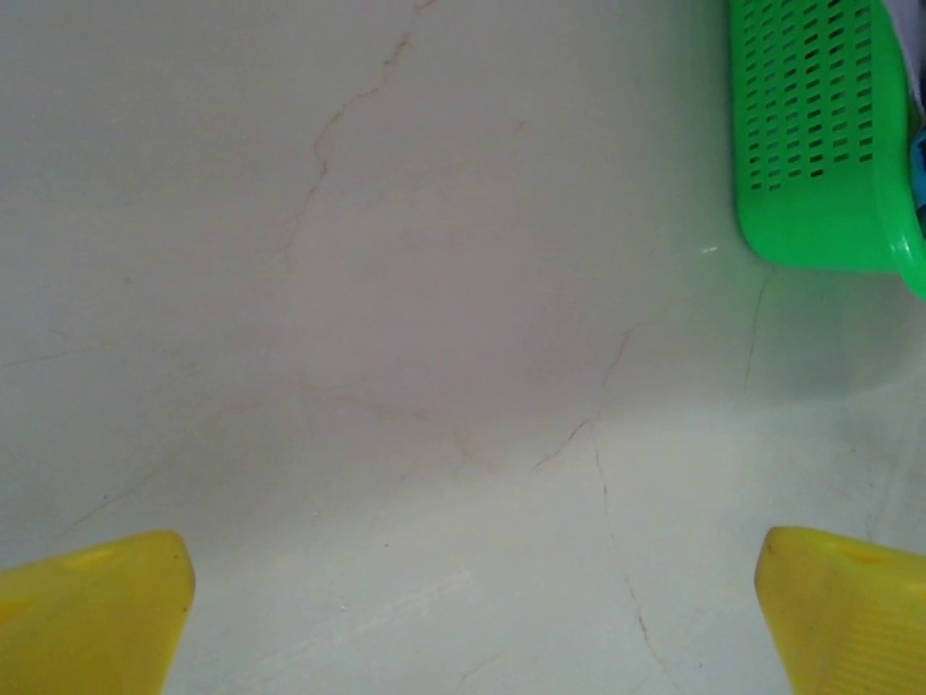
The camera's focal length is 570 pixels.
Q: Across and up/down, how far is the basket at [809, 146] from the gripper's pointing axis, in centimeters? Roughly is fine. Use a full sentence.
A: The in-plane displacement from the gripper axis to the basket at [809, 146] amounts to 17 cm to the right and 4 cm up.
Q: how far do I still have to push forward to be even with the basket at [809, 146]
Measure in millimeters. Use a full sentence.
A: Along where the gripper points, the separation between its tips and the basket at [809, 146] is 230 mm.
